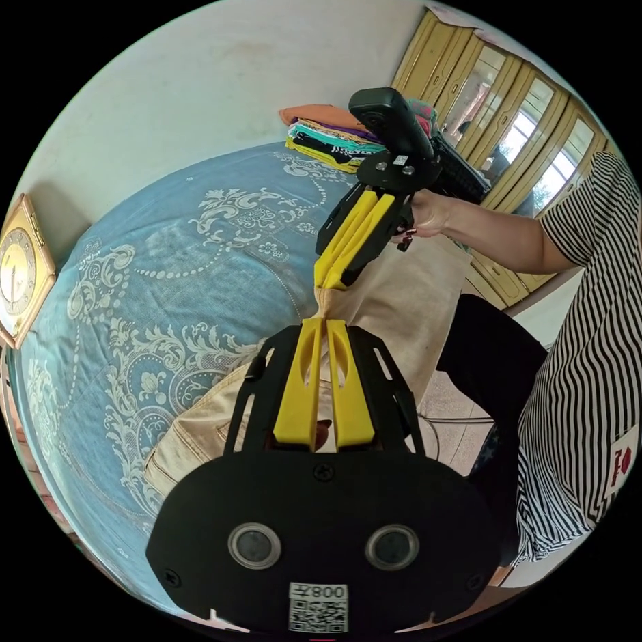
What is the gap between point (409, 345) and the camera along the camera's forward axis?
425mm

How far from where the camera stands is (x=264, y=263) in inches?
18.24

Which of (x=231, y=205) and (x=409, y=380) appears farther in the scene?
(x=231, y=205)

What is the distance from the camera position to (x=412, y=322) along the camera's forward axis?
45.7 centimetres

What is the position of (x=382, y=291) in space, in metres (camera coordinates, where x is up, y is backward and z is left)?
(0.079, -0.481, -0.160)

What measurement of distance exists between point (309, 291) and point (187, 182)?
2.420 ft

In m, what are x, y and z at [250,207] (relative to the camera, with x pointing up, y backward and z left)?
(0.376, -0.552, 0.235)

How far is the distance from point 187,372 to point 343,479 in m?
0.388

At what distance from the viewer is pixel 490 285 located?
1.689 m

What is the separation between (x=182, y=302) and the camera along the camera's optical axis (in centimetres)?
37.3

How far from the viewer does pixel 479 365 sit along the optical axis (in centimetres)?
44.1

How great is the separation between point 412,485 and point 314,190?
847 millimetres

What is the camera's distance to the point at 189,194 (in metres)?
0.526

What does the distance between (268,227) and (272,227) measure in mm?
11

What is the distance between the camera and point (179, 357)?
32.5 centimetres

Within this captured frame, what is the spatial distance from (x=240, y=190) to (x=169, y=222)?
0.916 feet

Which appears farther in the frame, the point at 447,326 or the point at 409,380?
the point at 447,326

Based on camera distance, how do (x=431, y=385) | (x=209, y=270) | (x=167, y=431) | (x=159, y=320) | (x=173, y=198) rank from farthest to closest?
(x=431, y=385) > (x=173, y=198) > (x=209, y=270) > (x=159, y=320) > (x=167, y=431)

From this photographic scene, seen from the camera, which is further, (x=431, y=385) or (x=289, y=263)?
(x=431, y=385)

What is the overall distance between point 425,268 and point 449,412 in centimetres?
121.2

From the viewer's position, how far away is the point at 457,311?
0.546 metres

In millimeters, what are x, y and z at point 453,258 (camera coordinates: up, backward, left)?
(263, -656, -542)

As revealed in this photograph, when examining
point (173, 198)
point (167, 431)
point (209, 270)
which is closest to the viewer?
point (167, 431)
